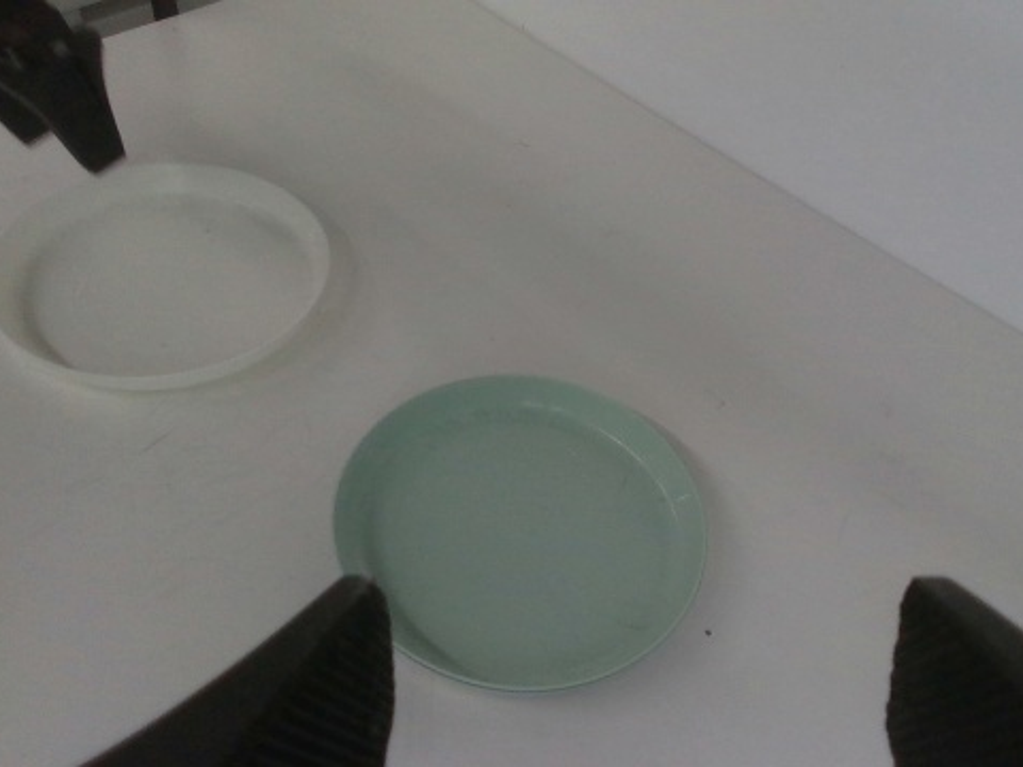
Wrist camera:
### What's the z-distance of the mint green bowl located at (518, 529) from the camera? [m]
~0.501 m

### Hey, how wide's the mint green bowl located at (518, 529)? [m]
~0.187 m

